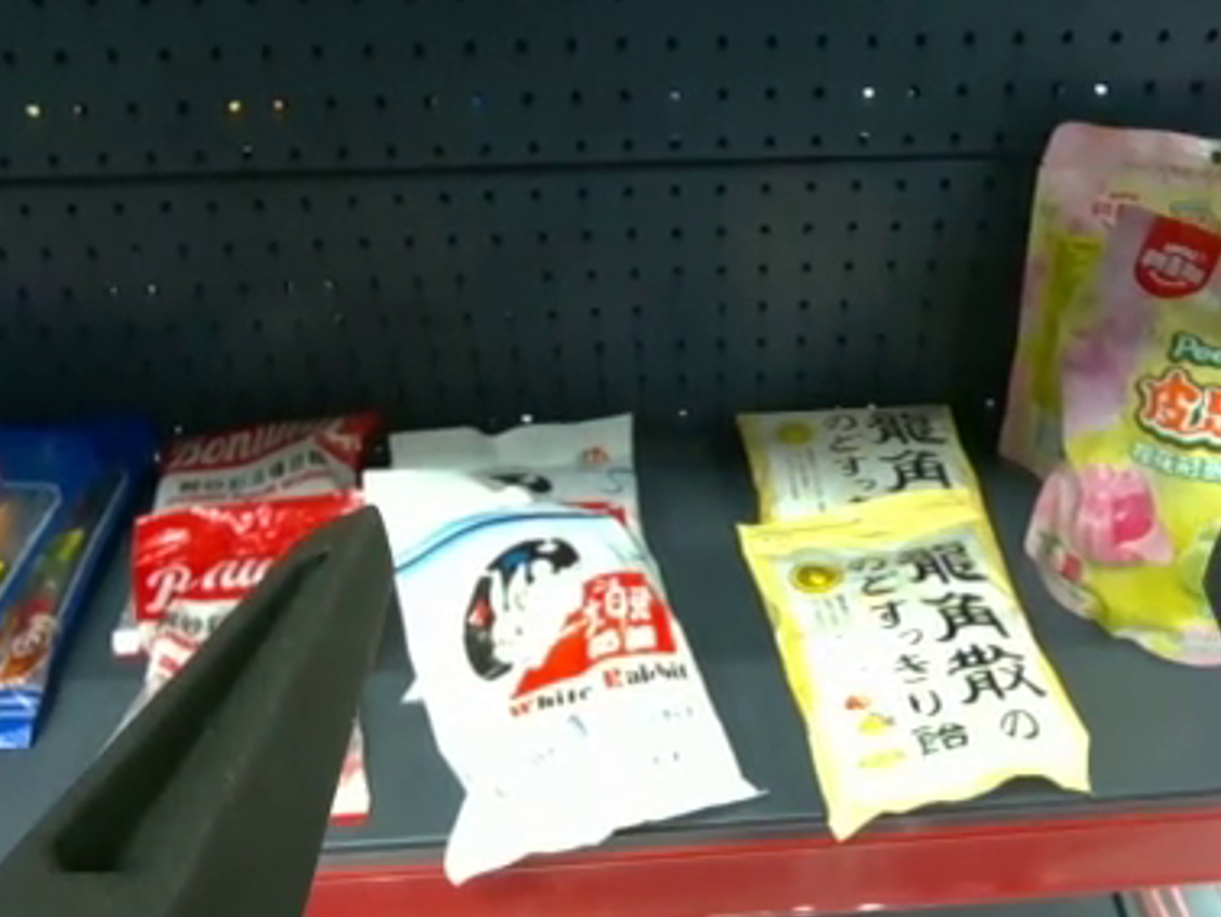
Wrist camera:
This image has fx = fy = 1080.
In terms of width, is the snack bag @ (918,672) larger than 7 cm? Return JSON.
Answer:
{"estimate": true}
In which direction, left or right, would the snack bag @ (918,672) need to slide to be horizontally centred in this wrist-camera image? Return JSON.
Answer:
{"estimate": "left"}
